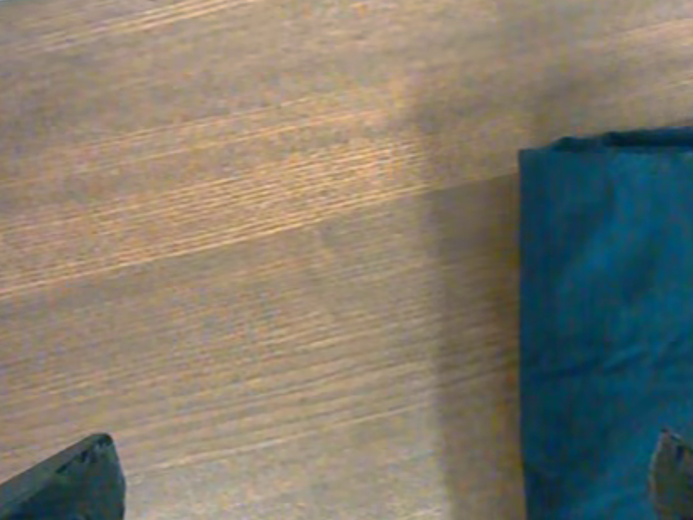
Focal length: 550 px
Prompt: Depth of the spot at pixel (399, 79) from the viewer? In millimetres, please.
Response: Around 289mm.

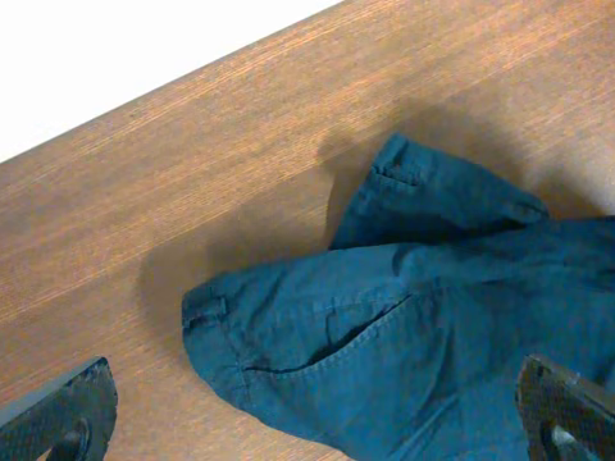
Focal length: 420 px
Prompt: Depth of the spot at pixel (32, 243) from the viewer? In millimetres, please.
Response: Around 404mm.

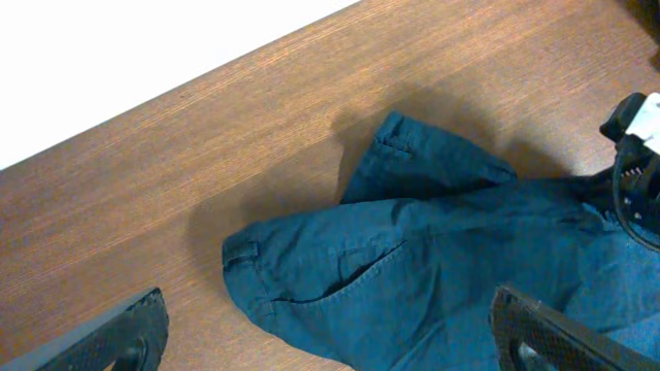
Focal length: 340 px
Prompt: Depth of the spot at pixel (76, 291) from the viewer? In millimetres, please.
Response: Around 379mm.

